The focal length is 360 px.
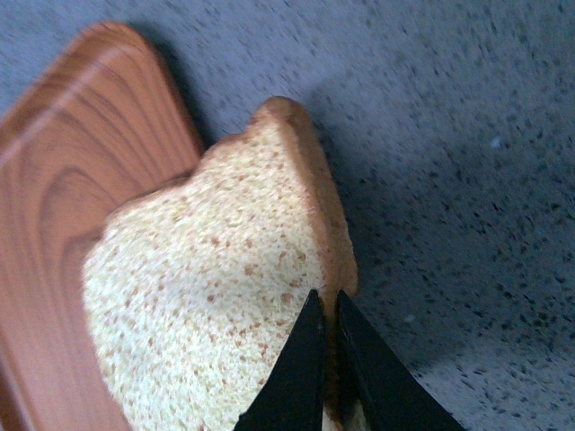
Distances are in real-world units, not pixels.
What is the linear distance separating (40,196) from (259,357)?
0.167m

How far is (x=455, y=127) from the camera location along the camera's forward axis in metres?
0.113

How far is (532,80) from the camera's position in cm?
10.3

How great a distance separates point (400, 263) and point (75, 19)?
192 millimetres

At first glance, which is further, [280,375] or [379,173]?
[379,173]

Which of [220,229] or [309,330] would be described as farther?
[220,229]

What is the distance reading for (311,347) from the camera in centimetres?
7.6

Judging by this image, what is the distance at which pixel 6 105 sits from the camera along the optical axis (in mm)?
207

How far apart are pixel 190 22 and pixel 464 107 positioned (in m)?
0.114

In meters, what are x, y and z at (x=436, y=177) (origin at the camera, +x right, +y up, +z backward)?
(0.049, 0.014, -0.118)

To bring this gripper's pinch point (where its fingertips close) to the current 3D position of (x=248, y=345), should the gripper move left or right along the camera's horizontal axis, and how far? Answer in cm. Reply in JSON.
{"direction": "left", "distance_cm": 2.0}

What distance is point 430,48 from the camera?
113 millimetres

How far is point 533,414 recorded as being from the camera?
0.378ft

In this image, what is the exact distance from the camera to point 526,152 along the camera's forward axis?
0.349ft

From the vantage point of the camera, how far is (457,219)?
0.117 meters

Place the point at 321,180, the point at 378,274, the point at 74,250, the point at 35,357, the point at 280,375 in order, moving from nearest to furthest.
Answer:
the point at 280,375 < the point at 321,180 < the point at 378,274 < the point at 74,250 < the point at 35,357

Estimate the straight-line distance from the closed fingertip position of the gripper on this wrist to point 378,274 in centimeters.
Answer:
3.8

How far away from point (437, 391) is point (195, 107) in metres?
0.146

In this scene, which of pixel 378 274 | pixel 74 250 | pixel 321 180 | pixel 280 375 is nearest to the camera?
pixel 280 375

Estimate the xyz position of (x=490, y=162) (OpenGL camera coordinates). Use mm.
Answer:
(63, 18, -111)

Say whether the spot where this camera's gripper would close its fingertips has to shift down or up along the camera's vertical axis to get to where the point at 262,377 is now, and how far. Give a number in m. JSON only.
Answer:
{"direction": "down", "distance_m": 0.027}

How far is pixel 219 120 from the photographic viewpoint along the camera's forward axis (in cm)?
14.8

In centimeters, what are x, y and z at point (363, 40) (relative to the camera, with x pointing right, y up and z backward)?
(2.6, 6.1, -12.1)

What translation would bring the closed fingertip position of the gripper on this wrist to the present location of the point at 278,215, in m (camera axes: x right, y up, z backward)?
(-0.011, 0.024, -0.007)

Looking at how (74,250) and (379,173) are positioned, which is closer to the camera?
(379,173)

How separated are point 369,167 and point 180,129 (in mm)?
84

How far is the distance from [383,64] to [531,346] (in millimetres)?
103
